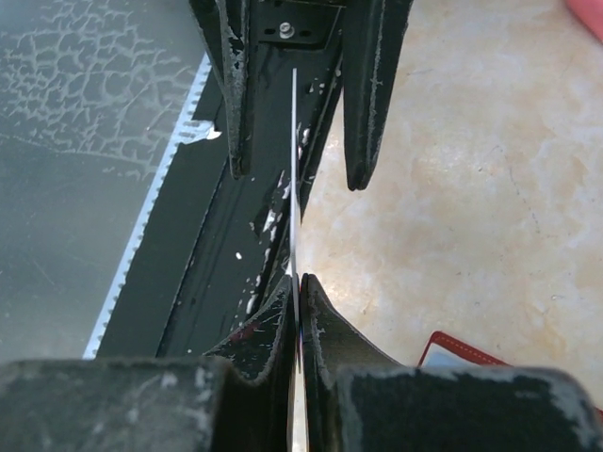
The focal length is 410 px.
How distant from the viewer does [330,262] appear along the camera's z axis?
0.298 m

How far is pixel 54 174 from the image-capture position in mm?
399

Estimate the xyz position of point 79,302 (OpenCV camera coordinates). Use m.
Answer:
(-0.187, 0.065, 0.346)

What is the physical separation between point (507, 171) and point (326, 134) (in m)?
0.138

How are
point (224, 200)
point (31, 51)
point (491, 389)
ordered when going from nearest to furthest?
point (491, 389) → point (224, 200) → point (31, 51)

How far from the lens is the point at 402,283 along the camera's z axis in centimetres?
27.7

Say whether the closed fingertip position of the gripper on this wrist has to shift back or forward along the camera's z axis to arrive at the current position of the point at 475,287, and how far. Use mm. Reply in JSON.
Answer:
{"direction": "forward", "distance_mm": 114}

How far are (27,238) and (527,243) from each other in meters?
0.423

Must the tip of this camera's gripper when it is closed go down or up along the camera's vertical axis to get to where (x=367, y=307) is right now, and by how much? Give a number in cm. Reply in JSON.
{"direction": "down", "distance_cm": 3.5}

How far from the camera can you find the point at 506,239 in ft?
0.871

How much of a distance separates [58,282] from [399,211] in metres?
0.297

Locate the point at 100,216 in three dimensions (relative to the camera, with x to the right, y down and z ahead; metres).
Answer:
(-0.179, -0.009, 0.367)

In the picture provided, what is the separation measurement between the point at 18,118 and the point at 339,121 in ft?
1.160

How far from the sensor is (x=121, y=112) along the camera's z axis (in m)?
0.398

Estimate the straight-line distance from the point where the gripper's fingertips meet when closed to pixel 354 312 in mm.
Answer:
143

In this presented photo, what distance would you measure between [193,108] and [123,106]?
0.080 meters

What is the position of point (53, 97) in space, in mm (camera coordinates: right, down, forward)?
(-262, -136, 434)

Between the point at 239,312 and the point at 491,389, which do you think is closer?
the point at 491,389

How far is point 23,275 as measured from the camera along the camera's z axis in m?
0.373

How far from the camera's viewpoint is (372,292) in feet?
0.925

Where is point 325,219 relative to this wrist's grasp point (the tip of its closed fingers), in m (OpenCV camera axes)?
(0.019, -0.026, 0.160)

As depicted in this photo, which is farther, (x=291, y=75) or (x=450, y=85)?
(x=291, y=75)

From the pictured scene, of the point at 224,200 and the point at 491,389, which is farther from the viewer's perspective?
the point at 224,200

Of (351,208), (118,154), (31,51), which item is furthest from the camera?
(31,51)

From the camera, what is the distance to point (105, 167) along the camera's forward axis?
1.256 feet

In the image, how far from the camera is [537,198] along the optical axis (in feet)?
0.877
